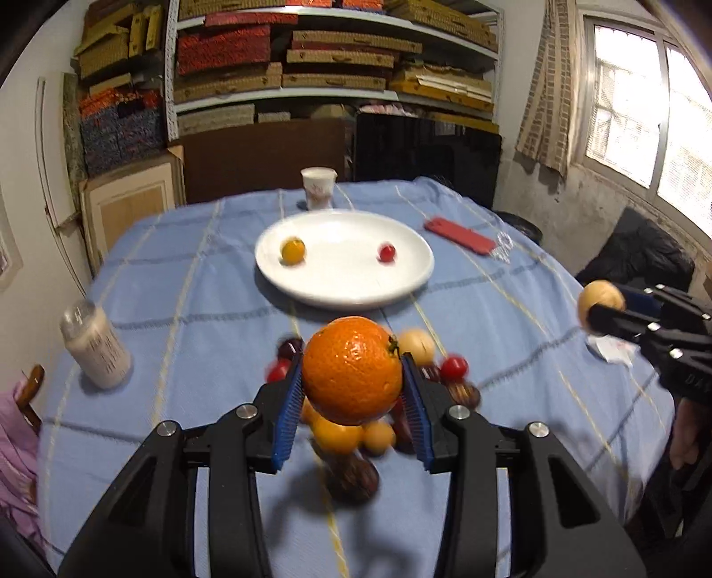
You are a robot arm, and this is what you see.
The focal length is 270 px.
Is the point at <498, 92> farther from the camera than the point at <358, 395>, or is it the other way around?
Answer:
The point at <498, 92>
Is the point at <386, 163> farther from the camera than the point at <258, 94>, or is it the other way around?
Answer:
The point at <386, 163>
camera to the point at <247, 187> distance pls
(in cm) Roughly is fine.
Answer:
121 cm
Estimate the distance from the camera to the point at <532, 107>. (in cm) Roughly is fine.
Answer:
106 cm
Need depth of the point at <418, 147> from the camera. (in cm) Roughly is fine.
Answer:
128 cm
